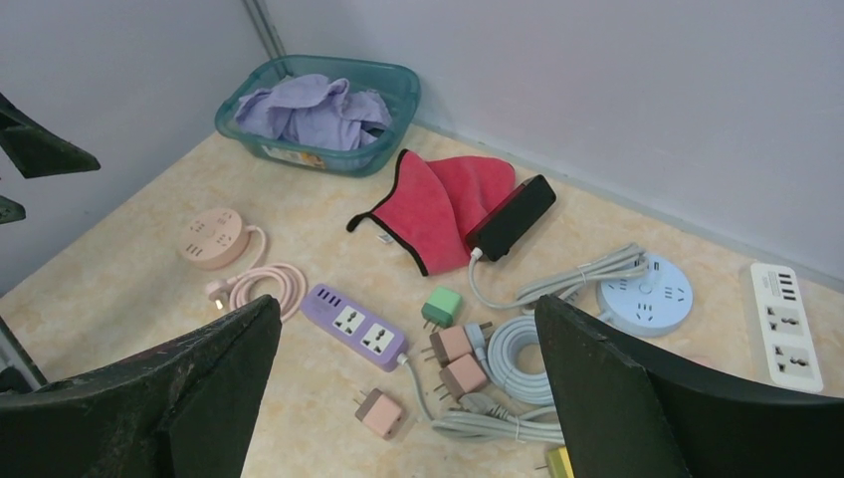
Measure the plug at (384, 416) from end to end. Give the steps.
True span ≈ 4.9 cm
Opposite edges: (364, 400), (397, 427)
Apparent span = √((397 - 364)² + (427 - 400)²) = 43 px
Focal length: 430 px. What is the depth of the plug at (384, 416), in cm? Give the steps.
Depth = focal length · true span / apparent span = 430 · 4.9 / 43 = 49.0 cm
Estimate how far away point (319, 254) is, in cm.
68.3
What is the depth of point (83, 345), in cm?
64.9
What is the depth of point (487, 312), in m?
0.589
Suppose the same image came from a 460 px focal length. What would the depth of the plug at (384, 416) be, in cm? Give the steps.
Depth = focal length · true span / apparent span = 460 · 4.9 / 43 = 52.4 cm
